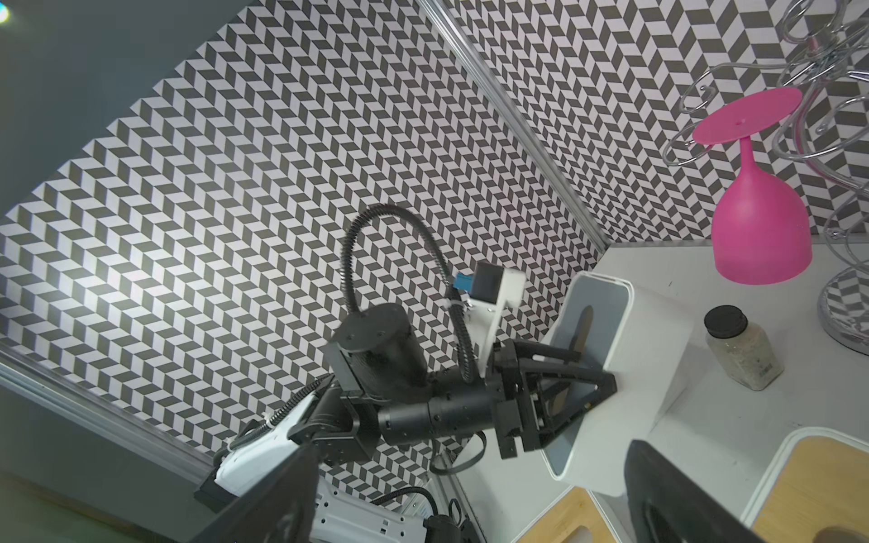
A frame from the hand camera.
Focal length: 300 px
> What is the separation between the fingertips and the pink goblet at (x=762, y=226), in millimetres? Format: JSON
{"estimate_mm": 387}
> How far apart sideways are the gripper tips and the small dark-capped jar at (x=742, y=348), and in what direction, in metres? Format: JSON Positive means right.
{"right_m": 0.347}
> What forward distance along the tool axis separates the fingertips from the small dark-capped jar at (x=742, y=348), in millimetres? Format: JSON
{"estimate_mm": 237}
